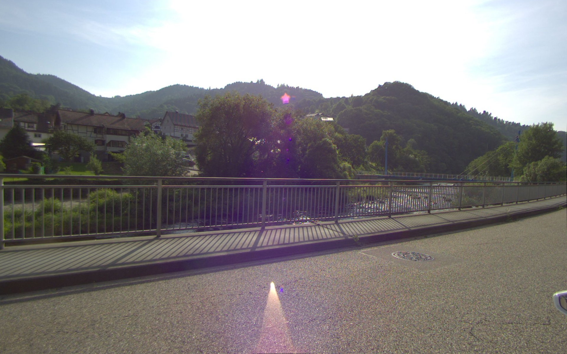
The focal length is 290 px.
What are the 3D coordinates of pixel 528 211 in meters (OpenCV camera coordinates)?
(11.11, 1.41, 13.32)

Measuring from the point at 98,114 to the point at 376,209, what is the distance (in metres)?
73.6

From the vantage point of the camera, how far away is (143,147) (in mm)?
30213

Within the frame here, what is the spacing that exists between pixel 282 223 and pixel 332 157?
49909 mm

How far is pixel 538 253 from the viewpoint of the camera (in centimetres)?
610

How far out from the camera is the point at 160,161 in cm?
3192

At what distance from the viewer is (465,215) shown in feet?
33.7

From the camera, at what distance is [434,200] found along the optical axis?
37.5ft

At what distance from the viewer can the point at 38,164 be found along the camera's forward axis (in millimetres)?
36217

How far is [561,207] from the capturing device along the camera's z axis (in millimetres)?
15703

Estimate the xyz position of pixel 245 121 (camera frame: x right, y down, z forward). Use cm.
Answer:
(-619, -852, 4501)

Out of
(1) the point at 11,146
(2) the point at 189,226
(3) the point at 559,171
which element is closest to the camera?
(2) the point at 189,226

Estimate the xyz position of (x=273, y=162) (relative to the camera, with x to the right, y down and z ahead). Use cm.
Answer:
(-208, -280, 5126)

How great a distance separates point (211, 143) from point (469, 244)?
1832 inches

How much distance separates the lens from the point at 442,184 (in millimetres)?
11585

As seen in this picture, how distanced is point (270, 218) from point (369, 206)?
374 centimetres

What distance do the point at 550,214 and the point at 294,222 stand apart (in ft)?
41.4

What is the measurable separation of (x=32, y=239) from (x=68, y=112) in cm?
4910

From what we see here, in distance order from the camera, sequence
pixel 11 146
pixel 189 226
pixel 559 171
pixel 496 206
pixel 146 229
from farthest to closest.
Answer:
pixel 559 171 → pixel 11 146 → pixel 496 206 → pixel 189 226 → pixel 146 229

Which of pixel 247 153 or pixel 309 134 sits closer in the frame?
pixel 247 153

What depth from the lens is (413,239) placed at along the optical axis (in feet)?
23.6

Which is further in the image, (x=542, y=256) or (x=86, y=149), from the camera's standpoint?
(x=86, y=149)
